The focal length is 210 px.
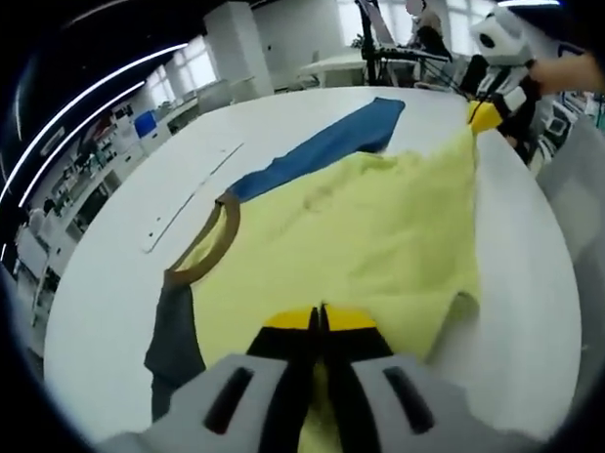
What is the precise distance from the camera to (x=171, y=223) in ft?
0.92

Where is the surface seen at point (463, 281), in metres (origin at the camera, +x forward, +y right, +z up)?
(0.122, 0.127, -0.045)

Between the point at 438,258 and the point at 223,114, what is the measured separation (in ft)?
2.86

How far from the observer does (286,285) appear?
16.9 cm

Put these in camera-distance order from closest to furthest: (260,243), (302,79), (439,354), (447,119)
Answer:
(439,354)
(260,243)
(447,119)
(302,79)

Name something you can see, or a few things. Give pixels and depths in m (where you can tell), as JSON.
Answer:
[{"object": "white table", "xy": [102, 284]}, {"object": "dark grey sleeve", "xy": [170, 334], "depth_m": 0.151}, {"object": "blue sleeve", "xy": [326, 147], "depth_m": 0.305}]

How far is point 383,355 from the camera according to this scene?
0.06m

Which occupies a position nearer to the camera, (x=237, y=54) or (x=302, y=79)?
(x=302, y=79)

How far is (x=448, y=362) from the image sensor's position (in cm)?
9.4

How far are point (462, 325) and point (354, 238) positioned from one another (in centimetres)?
12.4

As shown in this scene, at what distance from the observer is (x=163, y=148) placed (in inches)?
26.27

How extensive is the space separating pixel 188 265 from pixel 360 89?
680 millimetres

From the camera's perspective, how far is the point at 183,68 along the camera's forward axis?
3666mm

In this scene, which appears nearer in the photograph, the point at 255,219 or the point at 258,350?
the point at 258,350

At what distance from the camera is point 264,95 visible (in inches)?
139.73

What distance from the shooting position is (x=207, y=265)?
201 millimetres

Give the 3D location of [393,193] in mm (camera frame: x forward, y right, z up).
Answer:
(207, 99, 36)

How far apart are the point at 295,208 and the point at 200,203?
164 mm
